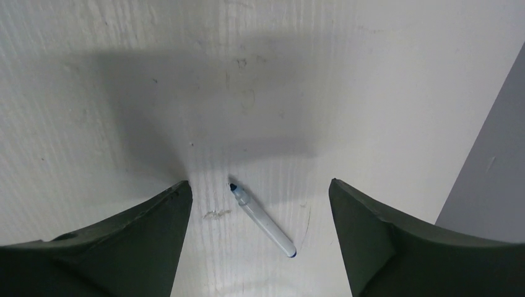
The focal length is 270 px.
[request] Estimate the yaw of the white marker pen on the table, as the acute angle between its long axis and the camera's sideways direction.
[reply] 60 degrees.
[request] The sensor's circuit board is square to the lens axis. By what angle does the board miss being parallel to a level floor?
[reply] 34 degrees.
